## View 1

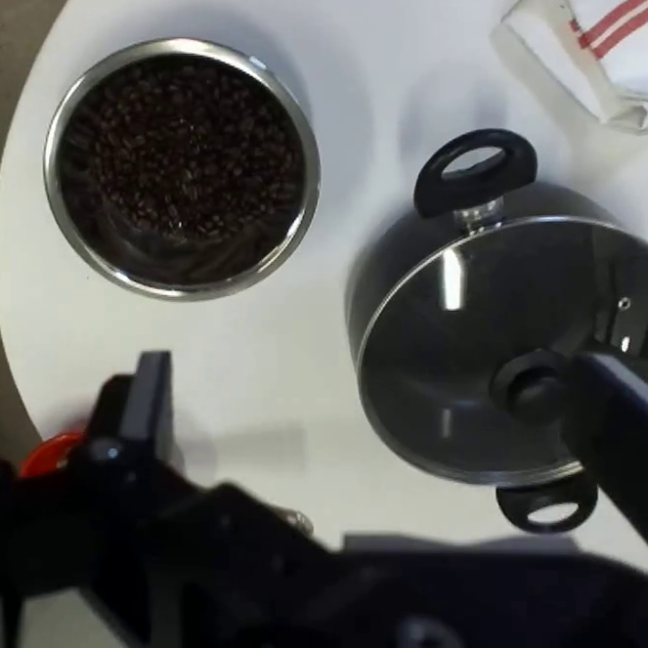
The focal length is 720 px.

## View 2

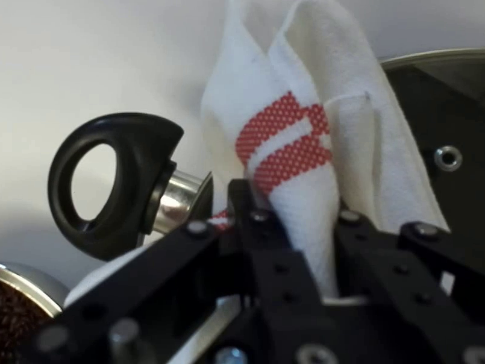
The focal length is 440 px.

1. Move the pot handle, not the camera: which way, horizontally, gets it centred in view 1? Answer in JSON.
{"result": "left"}
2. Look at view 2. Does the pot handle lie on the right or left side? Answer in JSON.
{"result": "left"}
